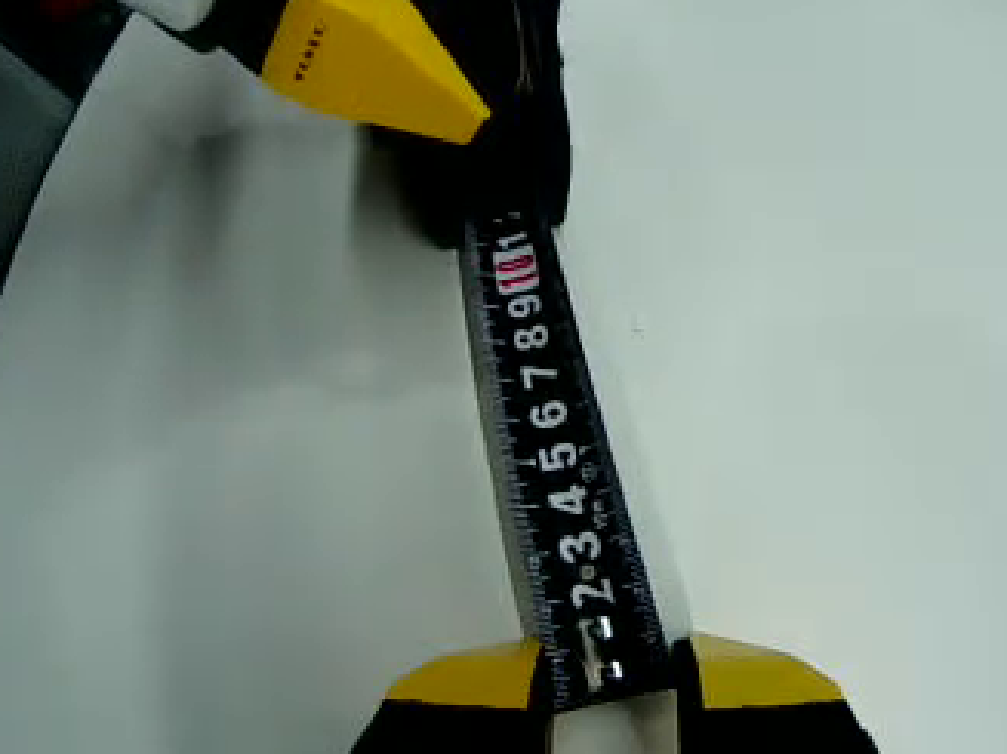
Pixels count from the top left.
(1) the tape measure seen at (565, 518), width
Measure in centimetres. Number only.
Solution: 2.5
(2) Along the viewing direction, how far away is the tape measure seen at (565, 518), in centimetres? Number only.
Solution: 12.5
